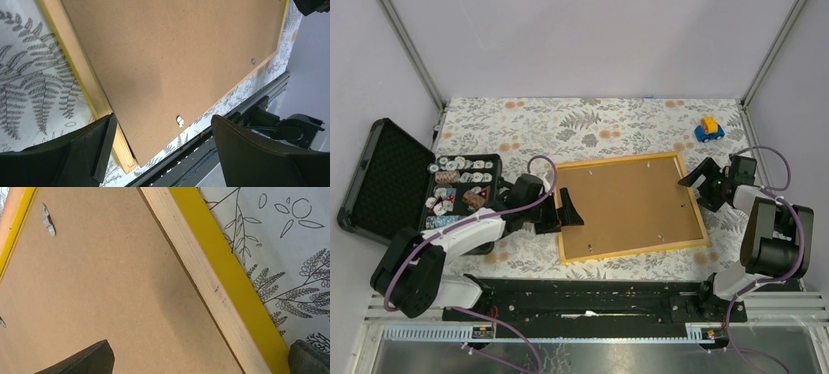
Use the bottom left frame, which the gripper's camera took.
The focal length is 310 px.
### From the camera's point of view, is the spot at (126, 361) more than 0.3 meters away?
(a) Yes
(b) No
b

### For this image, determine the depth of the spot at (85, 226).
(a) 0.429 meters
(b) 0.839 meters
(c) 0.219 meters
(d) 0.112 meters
c

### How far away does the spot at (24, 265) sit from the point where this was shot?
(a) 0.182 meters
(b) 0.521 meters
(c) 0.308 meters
c

